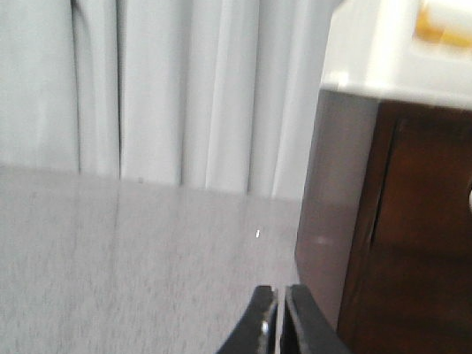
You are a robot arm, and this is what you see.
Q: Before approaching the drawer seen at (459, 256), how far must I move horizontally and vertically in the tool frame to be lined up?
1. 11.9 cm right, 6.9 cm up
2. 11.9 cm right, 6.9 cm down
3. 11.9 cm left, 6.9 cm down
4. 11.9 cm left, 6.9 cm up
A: 2
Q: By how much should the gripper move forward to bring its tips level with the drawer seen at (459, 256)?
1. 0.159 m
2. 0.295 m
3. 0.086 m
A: 1
